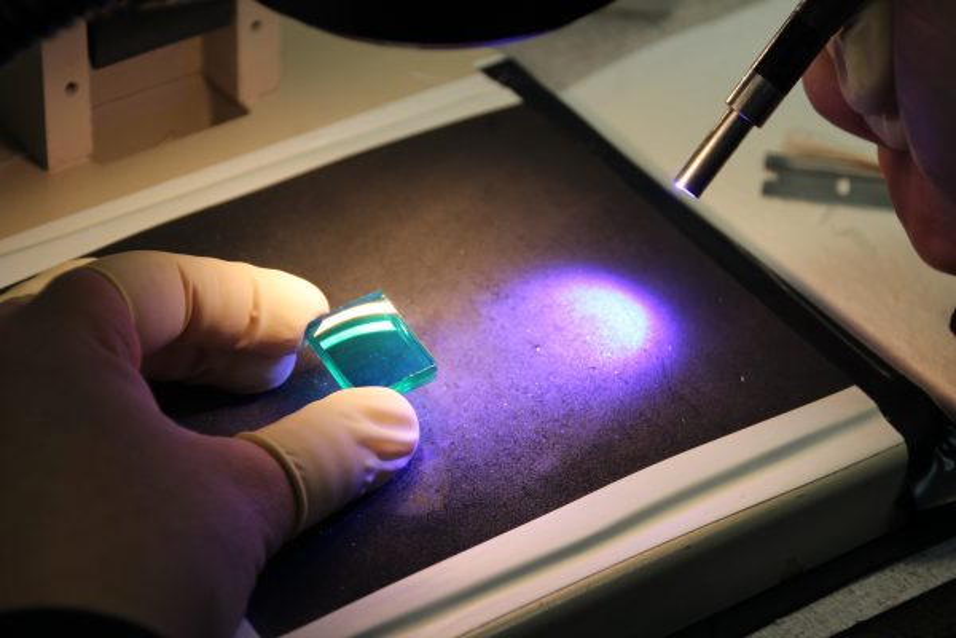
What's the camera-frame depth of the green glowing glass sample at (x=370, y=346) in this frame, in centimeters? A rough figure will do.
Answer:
The camera is 31 cm from the green glowing glass sample at (x=370, y=346).
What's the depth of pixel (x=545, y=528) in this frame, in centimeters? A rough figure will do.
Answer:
The camera is 29 cm from pixel (x=545, y=528).
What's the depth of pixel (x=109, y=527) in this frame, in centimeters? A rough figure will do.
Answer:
The camera is 26 cm from pixel (x=109, y=527).
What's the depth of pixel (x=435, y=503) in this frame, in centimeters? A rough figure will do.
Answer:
The camera is 30 cm from pixel (x=435, y=503).
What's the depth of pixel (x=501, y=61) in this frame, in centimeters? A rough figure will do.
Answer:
The camera is 40 cm from pixel (x=501, y=61).
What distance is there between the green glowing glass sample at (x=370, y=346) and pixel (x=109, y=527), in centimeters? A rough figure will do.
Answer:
Approximately 7 cm.
